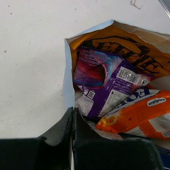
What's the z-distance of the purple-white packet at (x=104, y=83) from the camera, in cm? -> 22.6cm
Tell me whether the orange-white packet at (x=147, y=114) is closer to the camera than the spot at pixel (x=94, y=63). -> Yes
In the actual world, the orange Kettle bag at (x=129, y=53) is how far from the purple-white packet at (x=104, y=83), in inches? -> 2.3in
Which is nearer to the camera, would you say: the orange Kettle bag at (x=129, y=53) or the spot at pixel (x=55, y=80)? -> The orange Kettle bag at (x=129, y=53)
